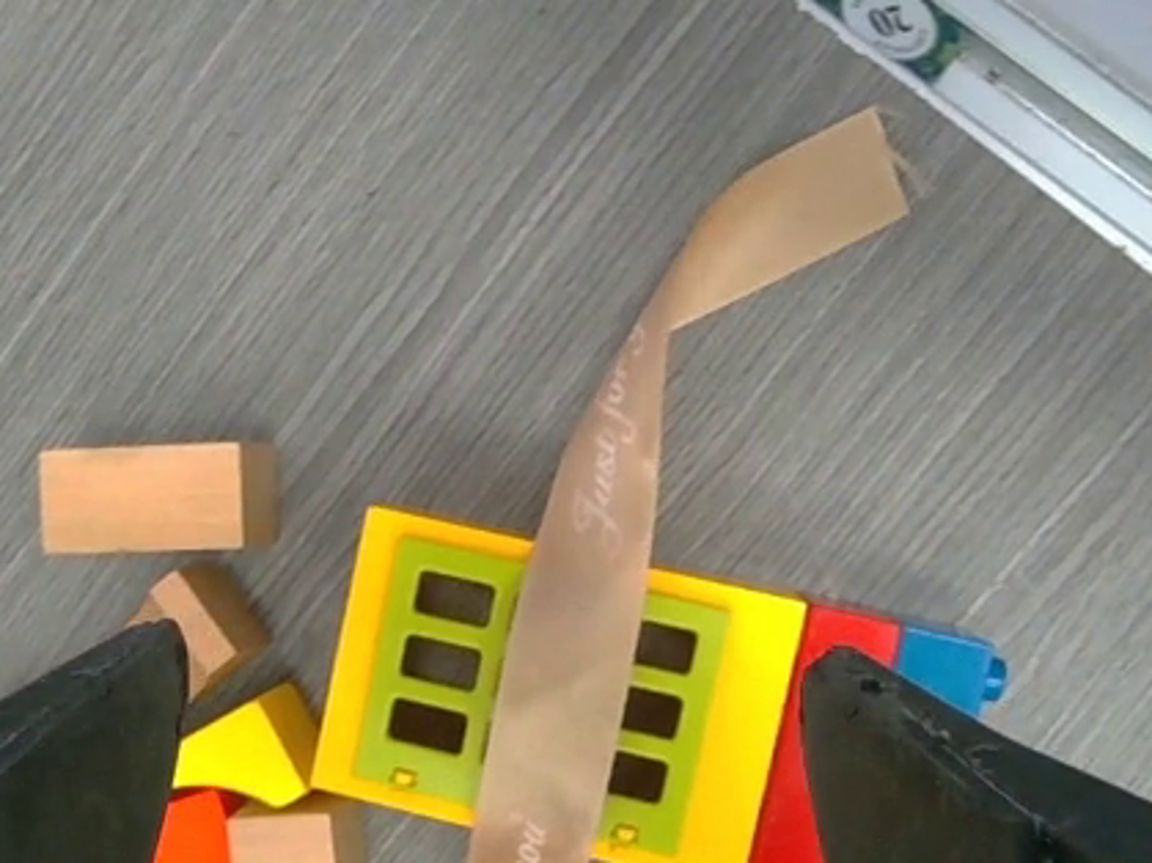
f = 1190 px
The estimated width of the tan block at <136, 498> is 25 mm.
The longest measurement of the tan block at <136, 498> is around 54 mm.
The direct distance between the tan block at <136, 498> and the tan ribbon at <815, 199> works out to 172 mm.
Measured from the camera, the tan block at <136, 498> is 276 mm away.
